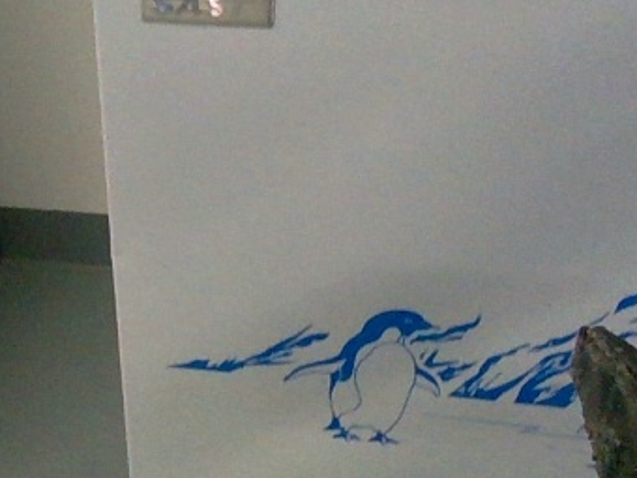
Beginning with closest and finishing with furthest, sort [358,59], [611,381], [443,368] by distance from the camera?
[611,381]
[358,59]
[443,368]

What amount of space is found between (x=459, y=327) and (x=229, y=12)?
0.838ft

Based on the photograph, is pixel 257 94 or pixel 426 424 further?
pixel 426 424

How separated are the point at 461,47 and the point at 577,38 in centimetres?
5.7

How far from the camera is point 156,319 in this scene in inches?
20.32

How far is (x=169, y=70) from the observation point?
1.348 ft

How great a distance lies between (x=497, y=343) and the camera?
0.519 m

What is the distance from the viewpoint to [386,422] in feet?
1.852

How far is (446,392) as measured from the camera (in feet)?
1.789

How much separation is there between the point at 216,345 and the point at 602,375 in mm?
443

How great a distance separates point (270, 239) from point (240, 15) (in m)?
0.145

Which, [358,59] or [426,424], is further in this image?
[426,424]

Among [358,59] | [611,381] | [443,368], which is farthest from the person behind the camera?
[443,368]

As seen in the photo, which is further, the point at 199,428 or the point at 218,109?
the point at 199,428

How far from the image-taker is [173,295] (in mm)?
503

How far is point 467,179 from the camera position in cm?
44.7

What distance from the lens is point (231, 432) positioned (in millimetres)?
577

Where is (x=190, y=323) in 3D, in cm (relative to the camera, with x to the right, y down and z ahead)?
(-9.0, 5.8, 51.7)

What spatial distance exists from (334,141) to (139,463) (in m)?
0.331

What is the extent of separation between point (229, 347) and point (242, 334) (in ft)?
0.053

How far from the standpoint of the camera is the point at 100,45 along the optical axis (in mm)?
402

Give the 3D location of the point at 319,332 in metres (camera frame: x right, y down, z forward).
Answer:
(-0.001, 0.063, 0.517)

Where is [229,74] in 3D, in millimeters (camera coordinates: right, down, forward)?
(-50, -92, 412)
